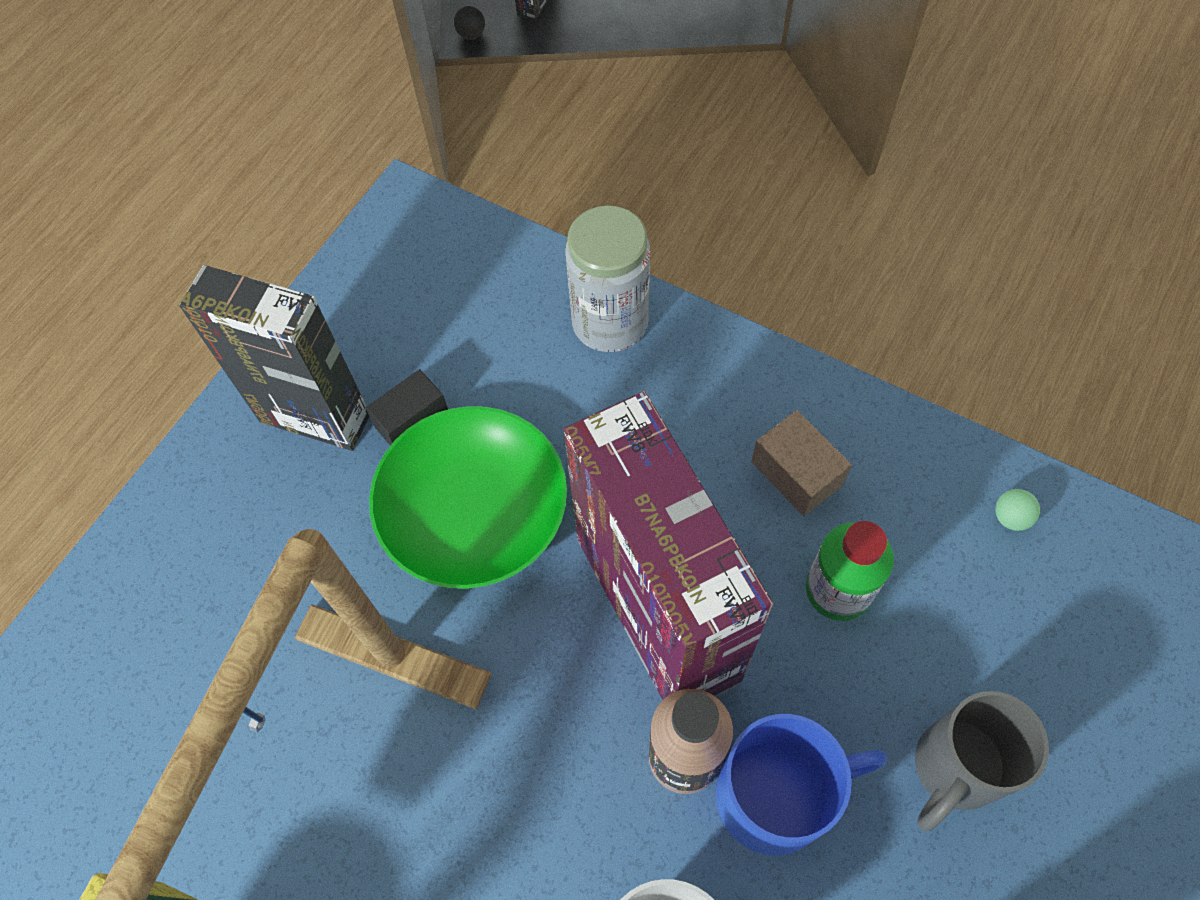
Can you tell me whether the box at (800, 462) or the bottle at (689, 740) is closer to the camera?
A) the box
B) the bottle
B) the bottle
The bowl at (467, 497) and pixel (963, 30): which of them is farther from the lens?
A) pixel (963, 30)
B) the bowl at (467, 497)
A) pixel (963, 30)
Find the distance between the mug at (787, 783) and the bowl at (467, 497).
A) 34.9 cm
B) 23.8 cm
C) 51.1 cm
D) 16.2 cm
A) 34.9 cm
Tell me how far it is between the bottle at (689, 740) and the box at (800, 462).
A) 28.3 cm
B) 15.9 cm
A) 28.3 cm
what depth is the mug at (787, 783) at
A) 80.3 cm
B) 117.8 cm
A) 80.3 cm
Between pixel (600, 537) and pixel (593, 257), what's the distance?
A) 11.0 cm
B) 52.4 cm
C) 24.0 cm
C) 24.0 cm
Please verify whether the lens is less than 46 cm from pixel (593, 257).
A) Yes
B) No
B) No
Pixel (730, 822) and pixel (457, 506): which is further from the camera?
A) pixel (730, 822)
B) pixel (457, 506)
B) pixel (457, 506)
